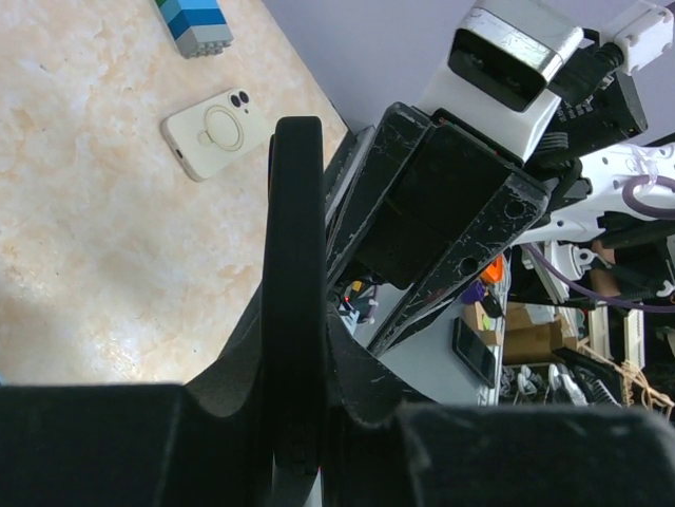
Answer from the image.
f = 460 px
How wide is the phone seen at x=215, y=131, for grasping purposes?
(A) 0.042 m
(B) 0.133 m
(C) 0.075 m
C

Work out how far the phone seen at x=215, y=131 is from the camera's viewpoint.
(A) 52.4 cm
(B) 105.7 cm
A

